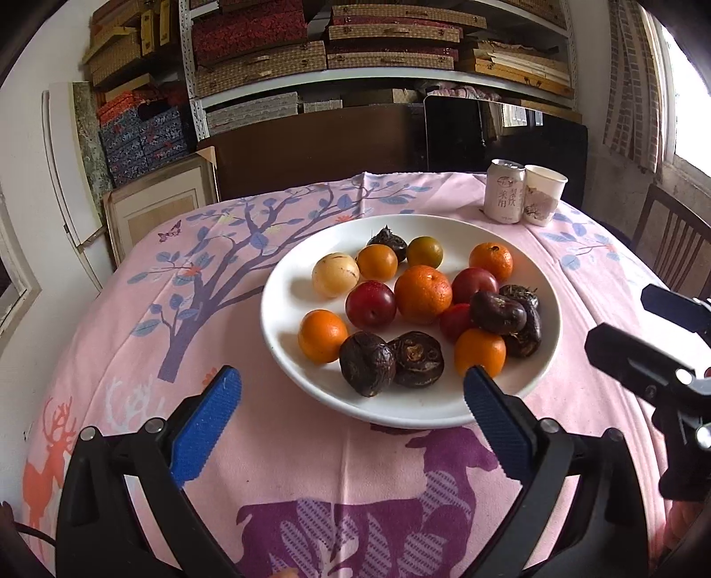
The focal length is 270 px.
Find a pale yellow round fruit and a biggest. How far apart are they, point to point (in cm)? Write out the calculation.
Pale yellow round fruit: at (334, 274), depth: about 23.1 cm
Biggest: at (423, 295), depth: about 19.5 cm
Difference in the image plane: about 6.9 cm
Depth difference = 23.1 - 19.5 = 3.6 cm
Total distance = sqrt(difference in the image plane^2 + depth difference^2) = sqrt(6.9^2 + 3.6^2) = 7.8 cm
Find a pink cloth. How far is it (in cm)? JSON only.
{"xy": [311, 467], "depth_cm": 14.3}
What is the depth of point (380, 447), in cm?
15.1
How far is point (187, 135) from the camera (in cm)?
90.8
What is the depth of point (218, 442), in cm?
15.5
